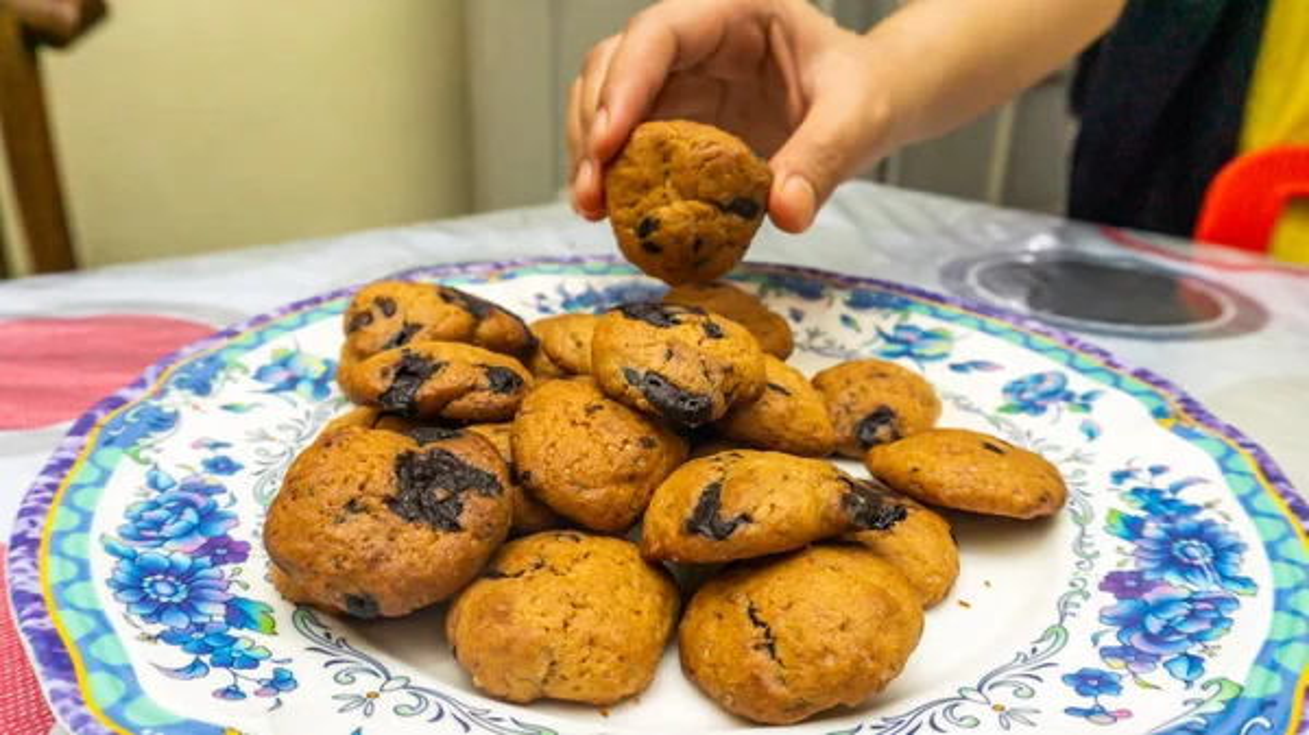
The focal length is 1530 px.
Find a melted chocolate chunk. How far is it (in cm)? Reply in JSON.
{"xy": [437, 487], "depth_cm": 33.0}
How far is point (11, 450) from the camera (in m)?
0.42
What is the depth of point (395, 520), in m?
0.32
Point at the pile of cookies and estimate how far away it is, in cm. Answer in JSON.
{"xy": [638, 472], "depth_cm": 34.5}
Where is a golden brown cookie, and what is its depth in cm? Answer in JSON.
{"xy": [758, 507], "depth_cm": 32.0}
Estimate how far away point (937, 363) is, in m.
0.47
